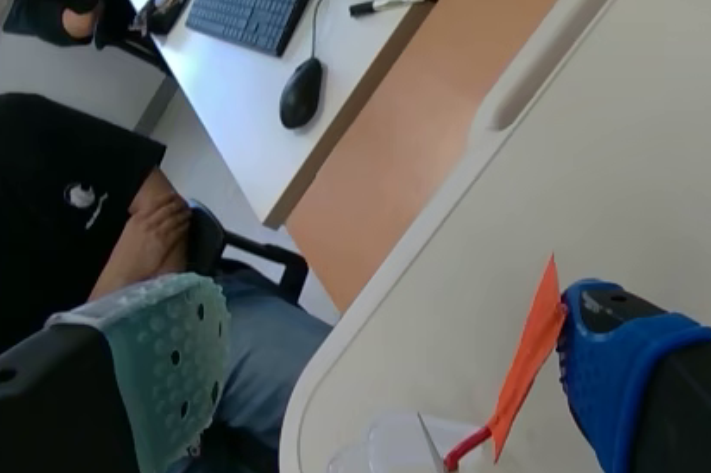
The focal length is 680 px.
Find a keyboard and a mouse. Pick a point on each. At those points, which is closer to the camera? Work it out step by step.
Keyboard: pixel (254, 12), depth ≈ 105.8 cm
Mouse: pixel (299, 100), depth ≈ 86.4 cm
Compare the depths: 86.4 < 105.8
Closer to the camera: mouse
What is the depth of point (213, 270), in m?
1.127
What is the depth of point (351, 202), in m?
0.776
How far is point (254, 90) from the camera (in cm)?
100.5
